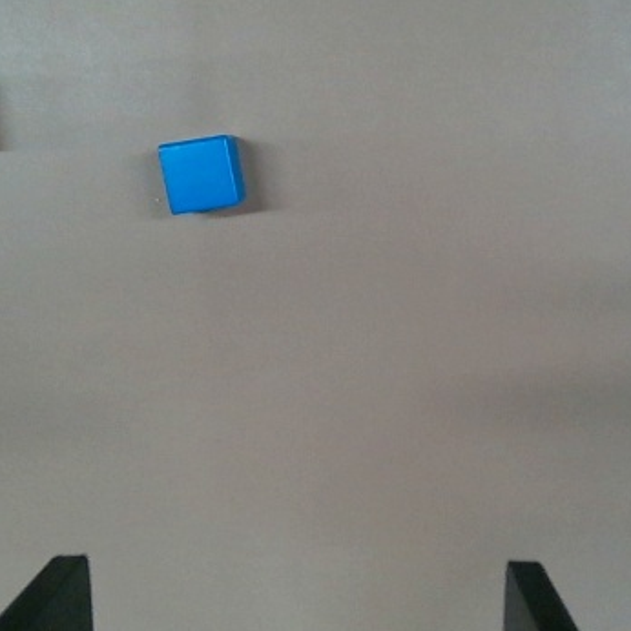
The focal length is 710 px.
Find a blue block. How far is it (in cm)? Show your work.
Position in the image: (199, 170)
Endpoints: (165, 181), (240, 168)
Span in the image = √((240 - 165)² + (181 - 168)²) = 76 px
True span ≈ 5.4 cm
Depth = focal length · true span / span in the image = 710 · 5.4 / 76 = 50.4 cm
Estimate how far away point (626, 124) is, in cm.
54.1
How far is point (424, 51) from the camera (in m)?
0.527
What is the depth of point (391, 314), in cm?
57.7
